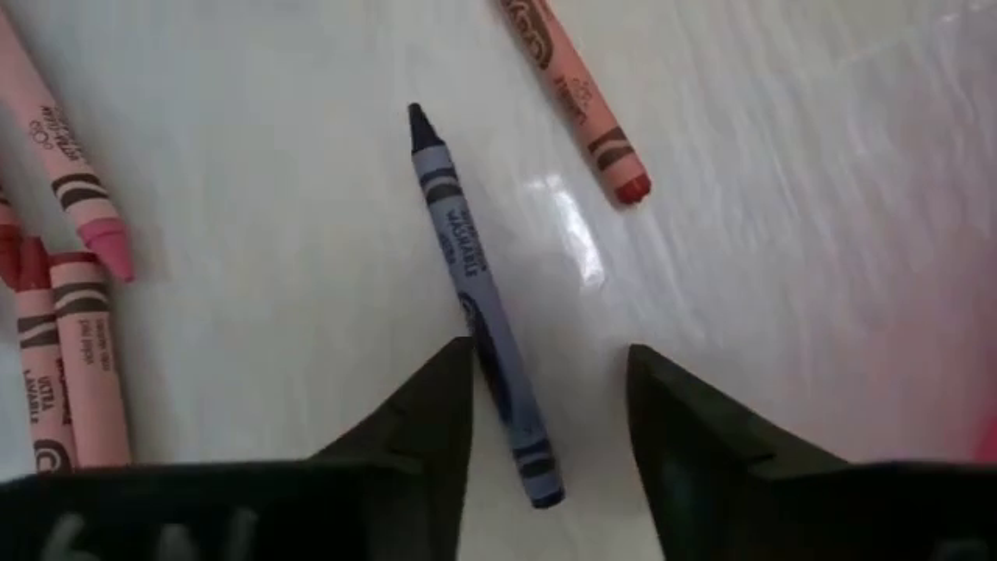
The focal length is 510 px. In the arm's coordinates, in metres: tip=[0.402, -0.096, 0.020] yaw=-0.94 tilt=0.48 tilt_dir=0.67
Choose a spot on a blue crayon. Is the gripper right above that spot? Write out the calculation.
Blue crayon: at (500, 357)
Where the gripper would land: (548, 366)
Offset right in the image: about -0.011 m
Offset up in the image: about 0.002 m
Image right, in the arm's axes = (cos(yaw), sin(yaw)) = (cos(-0.94), sin(-0.94)) = (0.590, -0.808)
Image up, in the arm's axes = (-sin(yaw), cos(yaw)) = (0.808, 0.590)
Move = offset right * image right + offset up * image up = -0.011 * (0.590, -0.808) + 0.002 * (0.808, 0.590) = (-0.005, 0.010) m
New position = tip + move = (0.402, -0.096) + (-0.005, 0.010) = (0.397, -0.086) m
Distance to move = sqrt((-0.005)^2 + 0.010^2) = 0.011 m
Lined up (within 0.02 m)? 0.011 < 0.02, so yes
